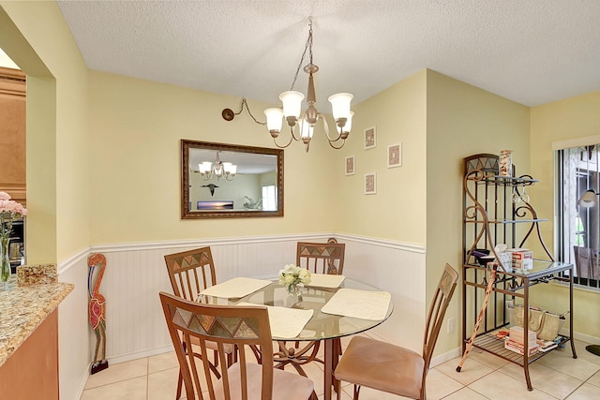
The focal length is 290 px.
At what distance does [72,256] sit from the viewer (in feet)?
6.17

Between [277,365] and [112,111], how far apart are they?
2.44 meters

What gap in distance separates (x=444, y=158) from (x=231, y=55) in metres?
1.96

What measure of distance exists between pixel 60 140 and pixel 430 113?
2.62 meters

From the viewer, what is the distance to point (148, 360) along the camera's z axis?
251cm

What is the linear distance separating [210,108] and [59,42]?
1303 millimetres

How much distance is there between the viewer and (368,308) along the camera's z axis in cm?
165

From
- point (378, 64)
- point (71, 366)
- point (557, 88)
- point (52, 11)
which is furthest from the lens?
point (557, 88)

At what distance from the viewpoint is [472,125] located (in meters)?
2.70

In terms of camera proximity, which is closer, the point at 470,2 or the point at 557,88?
the point at 470,2

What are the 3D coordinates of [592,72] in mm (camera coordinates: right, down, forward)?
(2477, -1078, 2445)

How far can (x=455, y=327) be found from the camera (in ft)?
8.41

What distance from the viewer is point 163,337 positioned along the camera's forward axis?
2.63 metres

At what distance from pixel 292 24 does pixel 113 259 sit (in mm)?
2308

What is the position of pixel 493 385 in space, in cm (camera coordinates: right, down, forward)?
(145, 139, 216)

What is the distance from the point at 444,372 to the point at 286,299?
1.56 m

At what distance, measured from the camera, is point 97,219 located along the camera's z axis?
2.42 meters

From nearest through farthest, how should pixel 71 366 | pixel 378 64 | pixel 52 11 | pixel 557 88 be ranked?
pixel 52 11, pixel 71 366, pixel 378 64, pixel 557 88

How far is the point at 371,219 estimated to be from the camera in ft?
9.83

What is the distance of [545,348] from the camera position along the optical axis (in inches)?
92.8

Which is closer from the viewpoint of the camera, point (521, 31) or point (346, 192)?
point (521, 31)

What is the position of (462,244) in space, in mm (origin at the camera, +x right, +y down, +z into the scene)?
(1465, 405, 2605)

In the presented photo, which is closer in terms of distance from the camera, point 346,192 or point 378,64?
point 378,64
